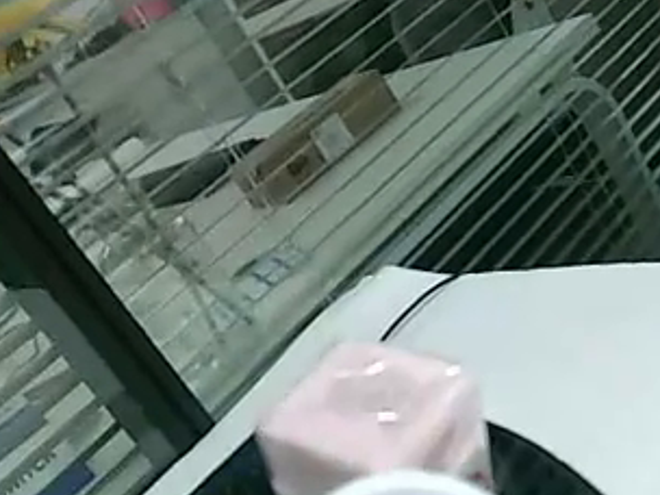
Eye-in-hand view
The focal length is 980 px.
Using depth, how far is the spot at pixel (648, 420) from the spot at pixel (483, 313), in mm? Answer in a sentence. The spot at pixel (648, 420) and the spot at pixel (483, 313) sit about 112 millimetres from each other.
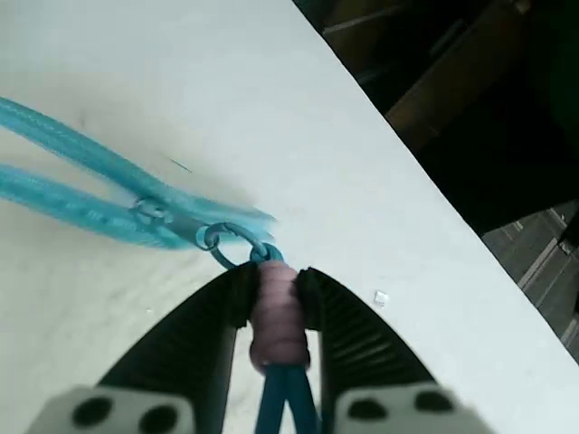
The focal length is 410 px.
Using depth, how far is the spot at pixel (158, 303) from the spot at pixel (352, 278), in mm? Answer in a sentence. The spot at pixel (158, 303) and the spot at pixel (352, 278) sit about 182 millimetres from each other.
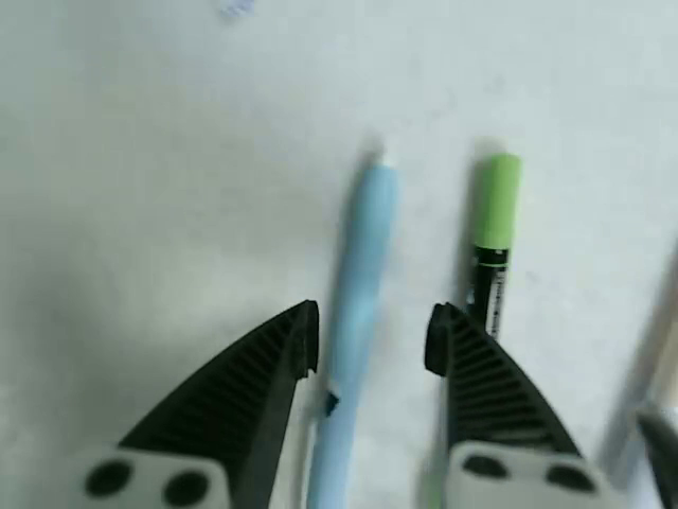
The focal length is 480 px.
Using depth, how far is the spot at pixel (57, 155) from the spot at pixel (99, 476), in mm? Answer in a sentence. The spot at pixel (57, 155) and the spot at pixel (99, 476) sit about 111 millimetres from each other.
